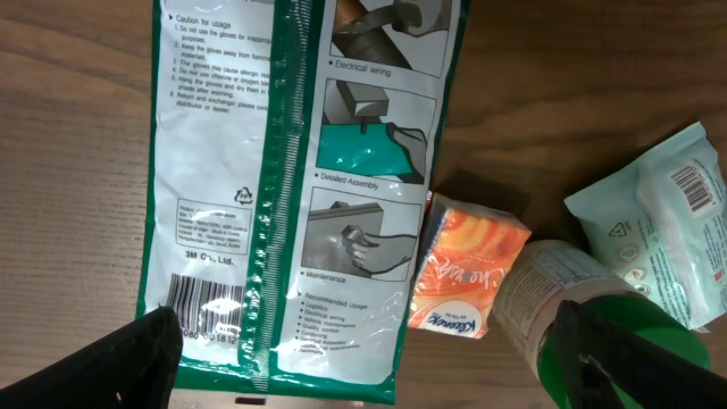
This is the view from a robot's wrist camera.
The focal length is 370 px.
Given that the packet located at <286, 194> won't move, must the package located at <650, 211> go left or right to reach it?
left
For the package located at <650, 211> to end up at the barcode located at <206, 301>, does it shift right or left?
left
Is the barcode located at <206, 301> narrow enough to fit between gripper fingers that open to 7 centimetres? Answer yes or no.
yes
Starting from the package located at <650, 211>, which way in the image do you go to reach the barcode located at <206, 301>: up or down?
down
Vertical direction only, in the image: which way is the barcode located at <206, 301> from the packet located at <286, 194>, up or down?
down
